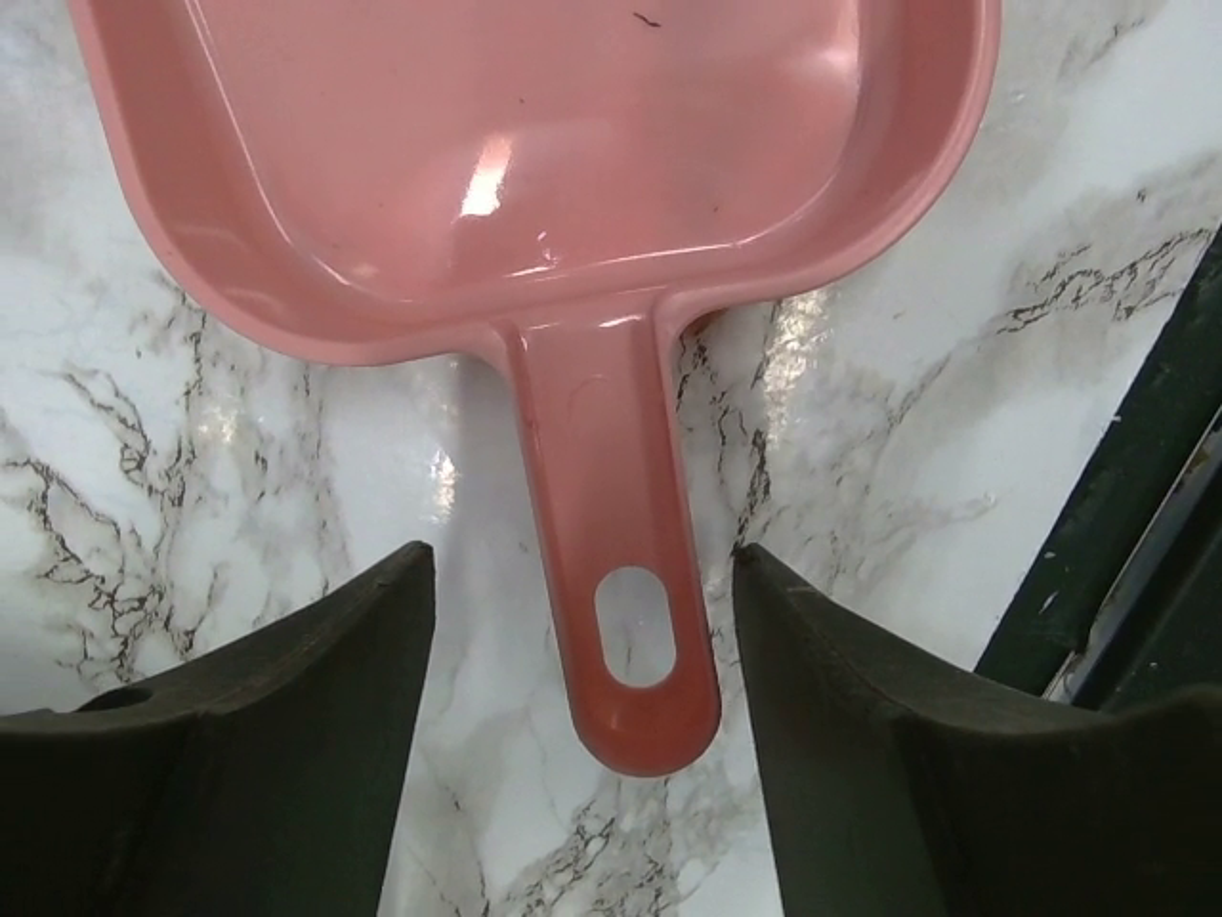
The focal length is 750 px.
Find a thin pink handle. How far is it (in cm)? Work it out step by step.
Location: (592, 377)
Opposite edges: (578, 307), (659, 774)
Apparent size = √((659 − 578)² + (774 − 307)²) = 474 px
Real size ≈ 8.0 cm
Depth = focal length × real size / apparent size = 750 × 8.0 / 474 = 12.7 cm
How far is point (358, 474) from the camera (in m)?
0.166
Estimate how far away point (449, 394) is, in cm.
15.9
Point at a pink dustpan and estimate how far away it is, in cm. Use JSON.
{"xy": [527, 186], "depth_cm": 14.0}
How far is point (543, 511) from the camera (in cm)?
12.3
